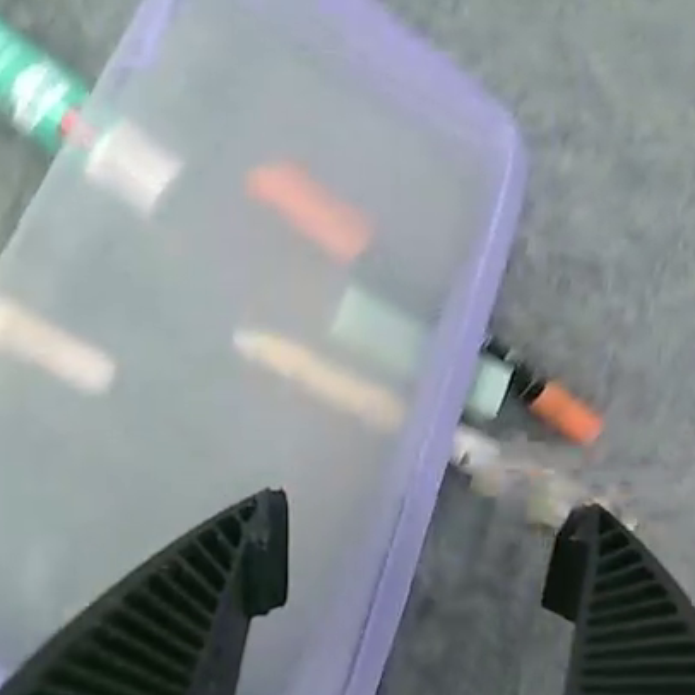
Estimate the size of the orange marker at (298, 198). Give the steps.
Real size ≈ 4.3 cm
Endpoints: (257, 167), (365, 249)
Apparent size = √((365 − 257)² + (249 − 167)²) = 136 px
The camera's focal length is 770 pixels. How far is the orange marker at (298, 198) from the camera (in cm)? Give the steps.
Distance from the camera = focal length × real size / apparent size = 770 × 4.3 / 136 = 24.3 cm
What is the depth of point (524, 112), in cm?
29.4
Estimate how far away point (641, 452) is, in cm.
27.5
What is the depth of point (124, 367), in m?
0.220
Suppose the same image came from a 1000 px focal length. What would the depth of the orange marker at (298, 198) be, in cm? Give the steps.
Distance from the camera = focal length × real size / apparent size = 1000 × 4.3 / 136 = 31.6 cm
